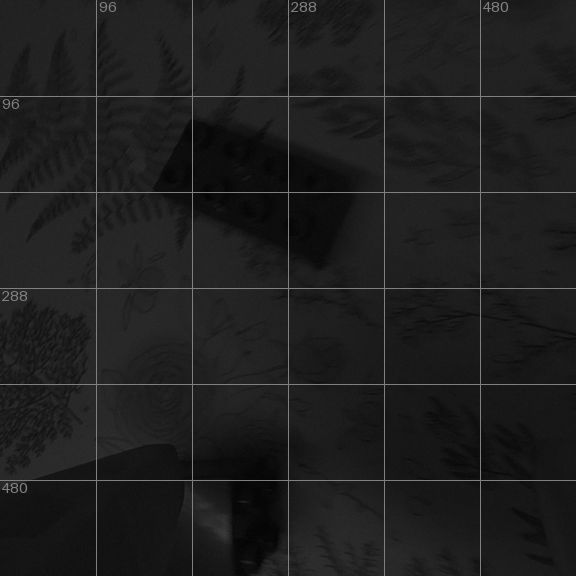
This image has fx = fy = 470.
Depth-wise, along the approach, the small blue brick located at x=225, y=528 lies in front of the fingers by 20 mm.
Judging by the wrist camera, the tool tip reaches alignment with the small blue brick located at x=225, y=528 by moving down.
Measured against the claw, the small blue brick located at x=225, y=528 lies left.
